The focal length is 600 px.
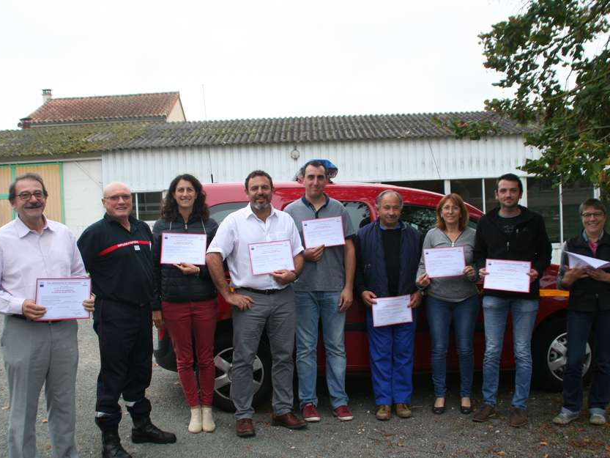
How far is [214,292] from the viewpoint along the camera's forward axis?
4699 mm

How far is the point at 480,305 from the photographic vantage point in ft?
16.8

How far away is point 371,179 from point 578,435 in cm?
1054

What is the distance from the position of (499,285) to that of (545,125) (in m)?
1.55

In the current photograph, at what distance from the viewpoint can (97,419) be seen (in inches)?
168

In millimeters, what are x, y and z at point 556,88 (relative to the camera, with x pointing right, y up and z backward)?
(2415, 1352, -5711)

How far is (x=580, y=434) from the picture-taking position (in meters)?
4.52

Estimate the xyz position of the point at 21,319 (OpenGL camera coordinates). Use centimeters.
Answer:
(-171, -55, -366)

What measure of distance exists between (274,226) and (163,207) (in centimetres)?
88

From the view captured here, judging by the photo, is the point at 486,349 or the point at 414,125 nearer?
the point at 486,349

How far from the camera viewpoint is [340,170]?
14.7 meters

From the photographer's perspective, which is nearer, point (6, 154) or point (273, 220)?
point (273, 220)

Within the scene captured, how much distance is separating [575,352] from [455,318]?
963 millimetres

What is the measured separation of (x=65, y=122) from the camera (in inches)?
1115

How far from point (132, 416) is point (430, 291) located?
255 cm

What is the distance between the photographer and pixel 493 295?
15.6 feet

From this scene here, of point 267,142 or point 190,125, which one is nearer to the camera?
point 267,142

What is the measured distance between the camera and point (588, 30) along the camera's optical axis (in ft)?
18.0

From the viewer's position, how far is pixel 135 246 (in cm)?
427

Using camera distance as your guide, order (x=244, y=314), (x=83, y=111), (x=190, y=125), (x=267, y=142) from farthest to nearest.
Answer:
1. (x=83, y=111)
2. (x=190, y=125)
3. (x=267, y=142)
4. (x=244, y=314)

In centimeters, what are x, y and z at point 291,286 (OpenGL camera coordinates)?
(-10, -46, -478)

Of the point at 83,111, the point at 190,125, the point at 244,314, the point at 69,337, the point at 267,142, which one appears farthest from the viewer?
the point at 83,111

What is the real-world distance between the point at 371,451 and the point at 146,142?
1283 cm
